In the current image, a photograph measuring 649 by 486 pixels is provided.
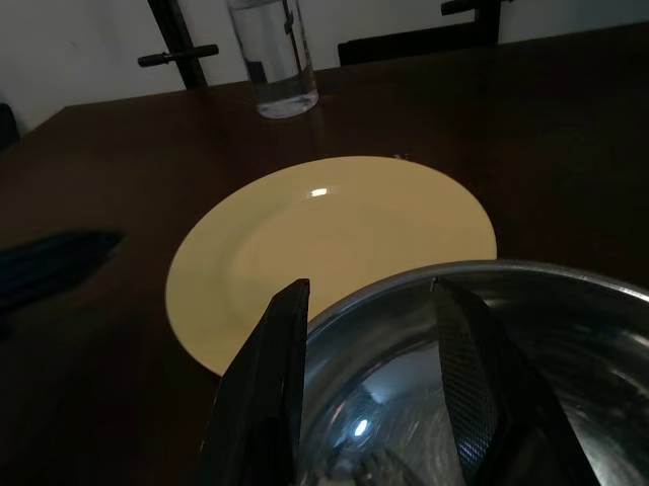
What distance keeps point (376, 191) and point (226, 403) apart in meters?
0.26

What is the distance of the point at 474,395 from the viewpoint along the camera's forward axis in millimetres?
75

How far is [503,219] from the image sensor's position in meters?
0.26

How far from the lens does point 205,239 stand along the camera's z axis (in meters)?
0.29

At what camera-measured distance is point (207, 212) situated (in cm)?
33.9

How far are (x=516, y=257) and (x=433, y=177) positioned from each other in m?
0.09

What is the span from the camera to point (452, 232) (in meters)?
0.26

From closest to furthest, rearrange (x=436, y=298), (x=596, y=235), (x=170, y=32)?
1. (x=436, y=298)
2. (x=596, y=235)
3. (x=170, y=32)

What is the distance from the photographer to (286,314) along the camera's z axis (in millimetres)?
85

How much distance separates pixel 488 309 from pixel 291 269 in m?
0.18

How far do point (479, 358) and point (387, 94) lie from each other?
42.4 cm

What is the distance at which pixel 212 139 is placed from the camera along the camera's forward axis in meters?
0.45

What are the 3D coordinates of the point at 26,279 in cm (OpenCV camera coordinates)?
(-15.0, 2.0, 20.6)

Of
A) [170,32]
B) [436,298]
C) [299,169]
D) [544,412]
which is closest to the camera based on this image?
[544,412]

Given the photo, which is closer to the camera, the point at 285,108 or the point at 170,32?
the point at 285,108

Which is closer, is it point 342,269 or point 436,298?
point 436,298

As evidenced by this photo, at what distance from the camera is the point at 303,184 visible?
330 millimetres

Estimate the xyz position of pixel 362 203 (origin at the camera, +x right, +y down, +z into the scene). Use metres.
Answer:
(0.028, -0.027, 0.306)

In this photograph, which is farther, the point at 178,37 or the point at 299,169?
the point at 178,37

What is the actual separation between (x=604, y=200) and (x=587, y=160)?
0.162 ft

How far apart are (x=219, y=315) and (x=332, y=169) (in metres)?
0.15

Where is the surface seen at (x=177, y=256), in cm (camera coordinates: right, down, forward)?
(-10.0, 1.2, 27.9)

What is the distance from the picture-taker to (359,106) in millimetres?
444
